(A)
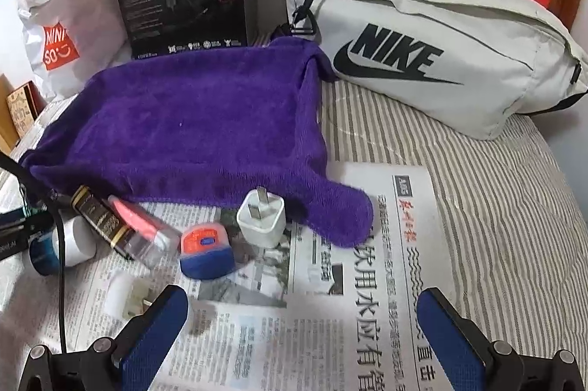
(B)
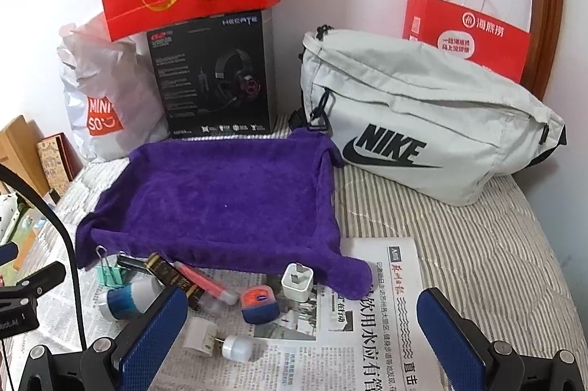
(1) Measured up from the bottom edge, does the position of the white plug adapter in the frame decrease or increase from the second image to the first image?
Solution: increase
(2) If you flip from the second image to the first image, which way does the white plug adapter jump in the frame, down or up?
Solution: up
